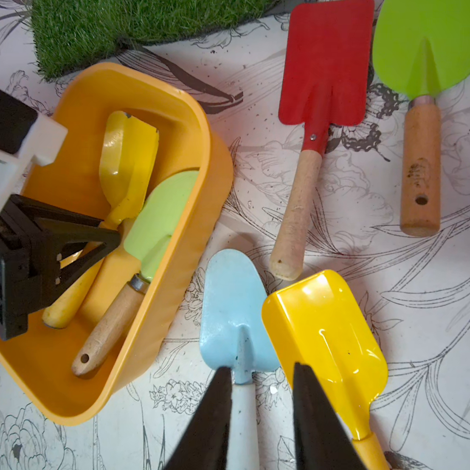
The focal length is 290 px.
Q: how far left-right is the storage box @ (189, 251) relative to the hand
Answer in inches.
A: Relative to the jaws, the side-to-side position of the storage box @ (189, 251) is 2.2 inches to the left.
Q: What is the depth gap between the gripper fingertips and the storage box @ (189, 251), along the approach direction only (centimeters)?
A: For the fingertips to be even with the storage box @ (189, 251), the arm must advance 11.9 centimeters.
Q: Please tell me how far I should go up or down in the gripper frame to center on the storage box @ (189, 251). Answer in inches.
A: For the arm to point straight at the storage box @ (189, 251), its up/down shift in the gripper's frame is 1.1 inches down.
